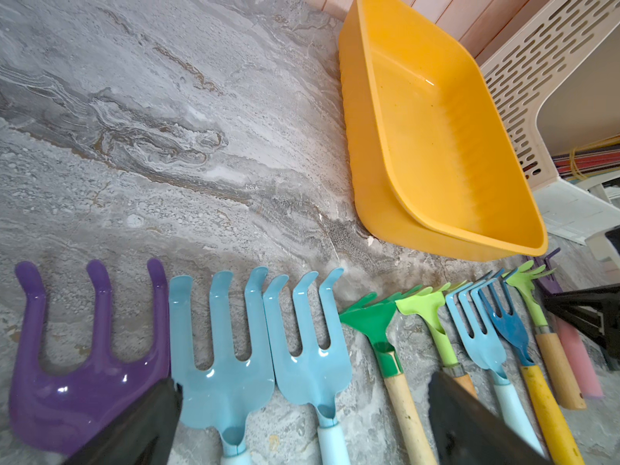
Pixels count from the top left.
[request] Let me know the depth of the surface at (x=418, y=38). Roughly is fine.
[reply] 408mm
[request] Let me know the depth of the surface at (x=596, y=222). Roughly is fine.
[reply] 445mm
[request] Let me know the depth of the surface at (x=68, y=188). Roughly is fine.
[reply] 172mm
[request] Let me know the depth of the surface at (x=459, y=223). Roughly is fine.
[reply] 355mm
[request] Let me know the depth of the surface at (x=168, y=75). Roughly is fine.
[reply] 242mm
